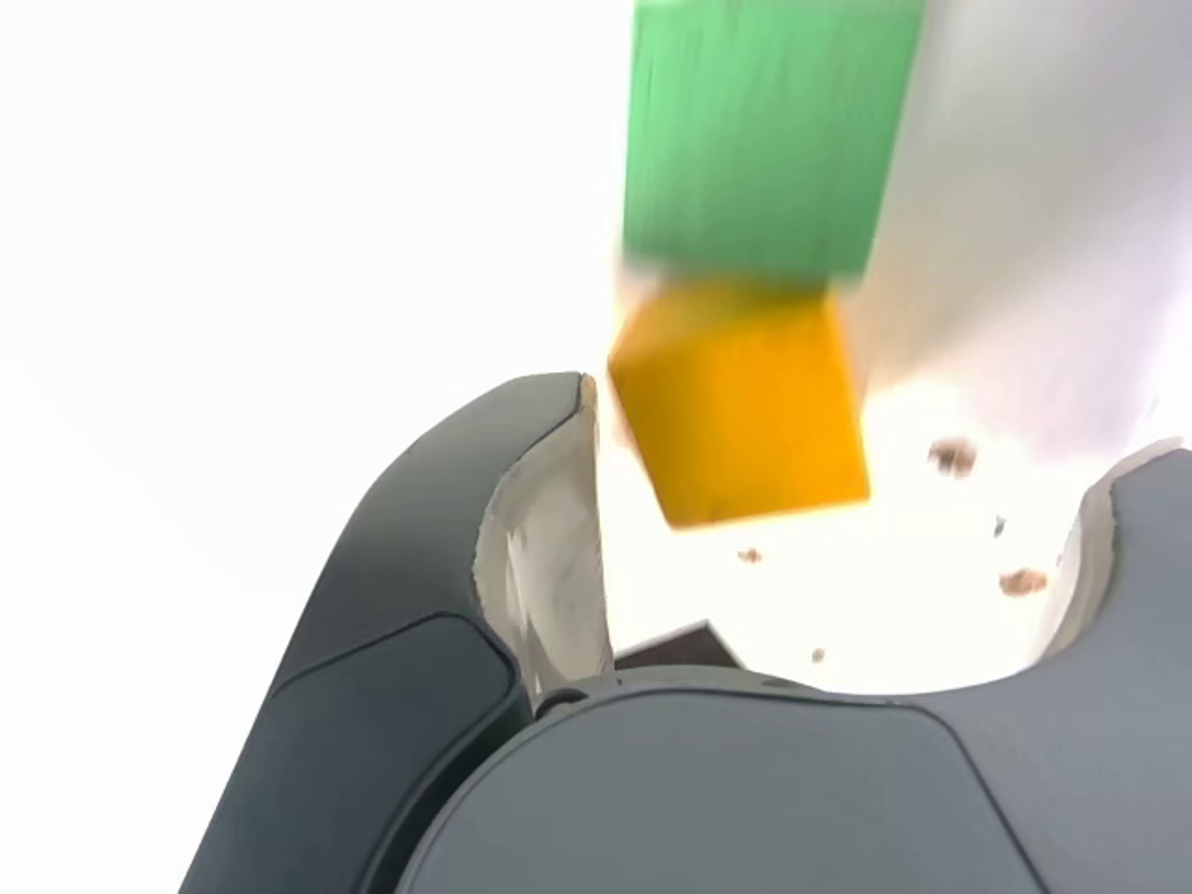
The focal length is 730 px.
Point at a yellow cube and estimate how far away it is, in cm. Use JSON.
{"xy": [727, 371], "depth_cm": 12.4}
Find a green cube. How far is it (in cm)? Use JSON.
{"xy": [764, 101], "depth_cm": 10.3}
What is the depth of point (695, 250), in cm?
11.7
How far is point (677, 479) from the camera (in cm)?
13.5
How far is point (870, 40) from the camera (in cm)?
9.6
